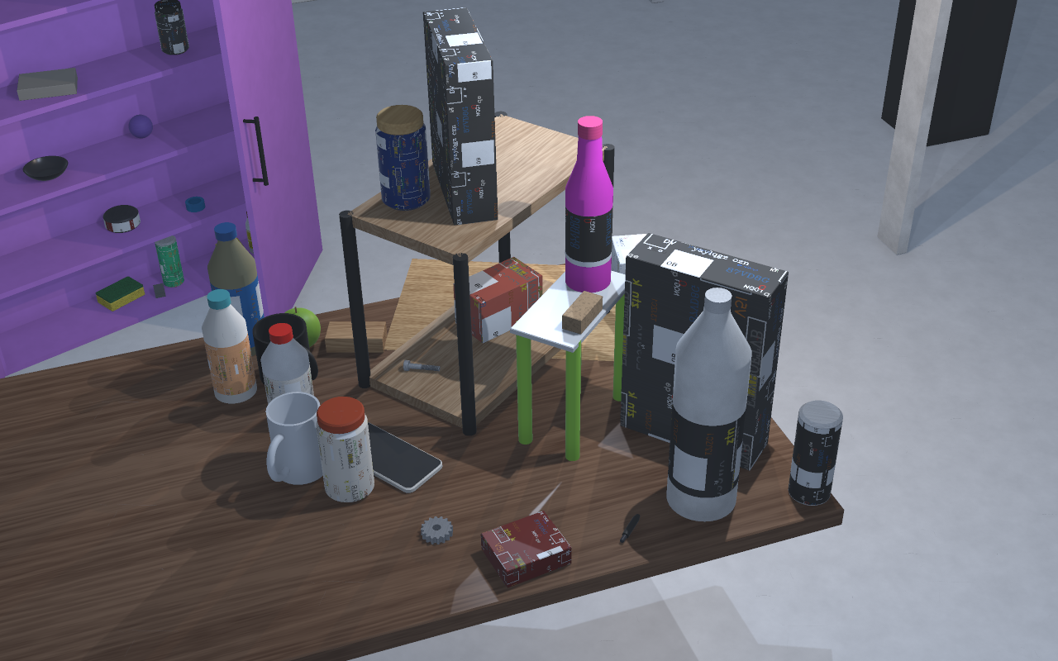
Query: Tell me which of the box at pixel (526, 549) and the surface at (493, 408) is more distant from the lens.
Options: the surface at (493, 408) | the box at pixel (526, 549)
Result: the surface at (493, 408)
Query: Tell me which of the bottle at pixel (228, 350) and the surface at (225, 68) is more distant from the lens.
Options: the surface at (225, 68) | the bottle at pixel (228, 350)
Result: the surface at (225, 68)
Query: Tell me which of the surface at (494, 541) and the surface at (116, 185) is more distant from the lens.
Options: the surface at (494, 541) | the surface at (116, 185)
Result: the surface at (116, 185)
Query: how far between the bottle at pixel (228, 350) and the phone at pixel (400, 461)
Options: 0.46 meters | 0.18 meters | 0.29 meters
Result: 0.29 meters
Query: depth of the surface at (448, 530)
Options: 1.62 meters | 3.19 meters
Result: 1.62 meters
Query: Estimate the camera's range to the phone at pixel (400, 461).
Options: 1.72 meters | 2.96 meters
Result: 1.72 meters
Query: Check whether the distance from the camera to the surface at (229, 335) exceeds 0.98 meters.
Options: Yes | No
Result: Yes
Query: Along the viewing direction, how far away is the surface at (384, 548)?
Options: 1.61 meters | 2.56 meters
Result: 1.61 meters
